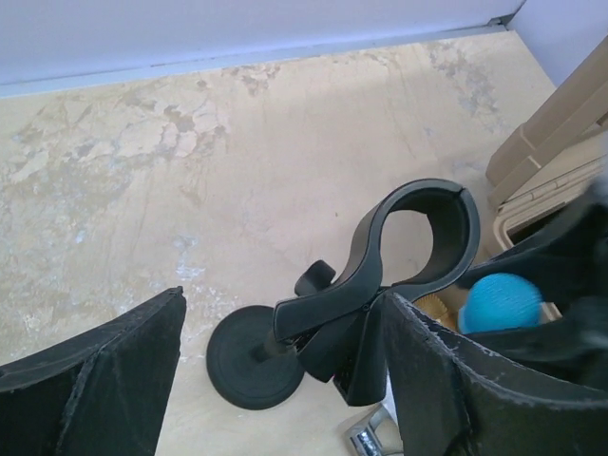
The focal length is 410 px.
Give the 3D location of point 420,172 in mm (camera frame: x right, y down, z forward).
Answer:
(176, -84, 617)

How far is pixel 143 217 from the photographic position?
19.00 inches

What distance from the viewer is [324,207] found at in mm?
550

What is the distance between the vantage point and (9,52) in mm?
490

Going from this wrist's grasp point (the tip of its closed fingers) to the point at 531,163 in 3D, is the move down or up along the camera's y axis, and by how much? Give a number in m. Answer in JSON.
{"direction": "up", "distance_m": 0.077}

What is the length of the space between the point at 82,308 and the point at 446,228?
1.297 ft

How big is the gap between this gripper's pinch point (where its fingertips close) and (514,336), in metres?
0.148

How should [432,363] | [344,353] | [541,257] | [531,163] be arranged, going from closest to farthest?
[432,363] < [344,353] < [541,257] < [531,163]

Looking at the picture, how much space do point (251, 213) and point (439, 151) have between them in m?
0.323

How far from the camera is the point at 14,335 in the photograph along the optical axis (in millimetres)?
402

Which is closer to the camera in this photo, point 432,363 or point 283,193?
point 432,363

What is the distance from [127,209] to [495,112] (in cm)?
62.1

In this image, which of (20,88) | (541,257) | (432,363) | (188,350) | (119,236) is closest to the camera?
(432,363)

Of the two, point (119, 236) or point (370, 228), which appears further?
point (119, 236)

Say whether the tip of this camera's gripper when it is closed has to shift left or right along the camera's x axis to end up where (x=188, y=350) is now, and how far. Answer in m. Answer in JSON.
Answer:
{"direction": "left", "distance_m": 0.117}

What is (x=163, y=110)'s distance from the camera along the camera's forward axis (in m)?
0.548

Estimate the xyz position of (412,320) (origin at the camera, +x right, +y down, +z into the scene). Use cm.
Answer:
(2.9, 2.5, 10.9)

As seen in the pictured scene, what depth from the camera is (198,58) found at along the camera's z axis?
1.967 ft

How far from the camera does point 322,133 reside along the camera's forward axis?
0.600 metres

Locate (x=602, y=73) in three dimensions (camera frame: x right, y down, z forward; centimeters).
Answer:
(19.7, -10.2, 26.6)

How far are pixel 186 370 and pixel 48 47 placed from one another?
0.428 m

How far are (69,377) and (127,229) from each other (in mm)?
431

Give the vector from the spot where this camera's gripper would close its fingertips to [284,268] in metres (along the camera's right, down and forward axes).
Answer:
(-0.016, 0.024, 0.353)

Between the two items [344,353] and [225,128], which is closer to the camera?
[344,353]

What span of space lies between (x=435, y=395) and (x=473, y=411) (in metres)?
0.019

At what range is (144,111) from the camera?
0.540m

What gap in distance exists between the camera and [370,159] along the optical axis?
0.604 m
